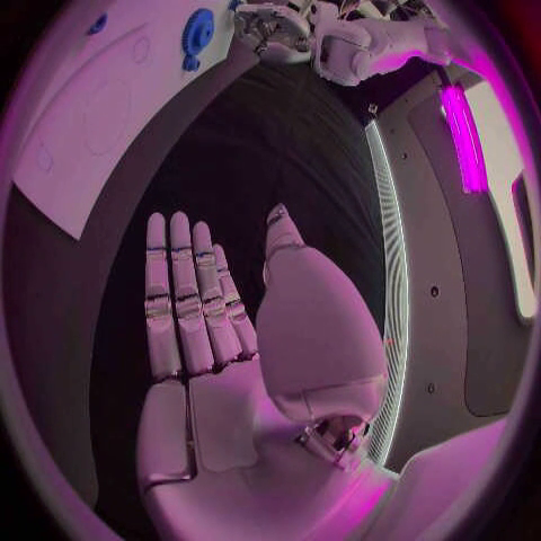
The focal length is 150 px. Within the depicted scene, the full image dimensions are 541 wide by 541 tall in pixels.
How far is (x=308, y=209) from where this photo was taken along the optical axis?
778 millimetres

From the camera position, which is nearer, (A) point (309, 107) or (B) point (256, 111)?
(B) point (256, 111)

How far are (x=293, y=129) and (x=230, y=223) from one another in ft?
2.401

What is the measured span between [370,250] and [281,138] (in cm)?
91.2

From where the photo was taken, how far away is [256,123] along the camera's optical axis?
69.9 centimetres

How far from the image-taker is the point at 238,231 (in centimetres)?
58.3

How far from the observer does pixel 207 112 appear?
0.574 meters

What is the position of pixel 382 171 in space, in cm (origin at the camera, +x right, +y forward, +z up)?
(139.1, 136.5, 95.7)

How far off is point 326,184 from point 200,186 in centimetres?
76.3

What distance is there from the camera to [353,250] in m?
0.919

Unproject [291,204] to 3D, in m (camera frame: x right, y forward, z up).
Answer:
(0.125, 0.727, 0.267)

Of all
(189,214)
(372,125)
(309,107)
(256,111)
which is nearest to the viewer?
(189,214)

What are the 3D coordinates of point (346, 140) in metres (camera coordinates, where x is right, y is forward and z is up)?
(0.802, 1.189, 1.051)

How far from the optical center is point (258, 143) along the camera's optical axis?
2.248 feet

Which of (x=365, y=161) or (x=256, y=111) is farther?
(x=365, y=161)

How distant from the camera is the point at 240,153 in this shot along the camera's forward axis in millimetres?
629

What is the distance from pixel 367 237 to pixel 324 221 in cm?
51.8

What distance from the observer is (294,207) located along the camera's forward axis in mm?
733

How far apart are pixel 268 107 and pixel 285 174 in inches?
17.54

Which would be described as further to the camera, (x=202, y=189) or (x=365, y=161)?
(x=365, y=161)

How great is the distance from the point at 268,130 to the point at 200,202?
0.553 m

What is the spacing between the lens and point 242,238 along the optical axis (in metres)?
0.588

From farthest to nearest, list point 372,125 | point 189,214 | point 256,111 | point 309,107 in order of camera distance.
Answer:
point 372,125 → point 309,107 → point 256,111 → point 189,214
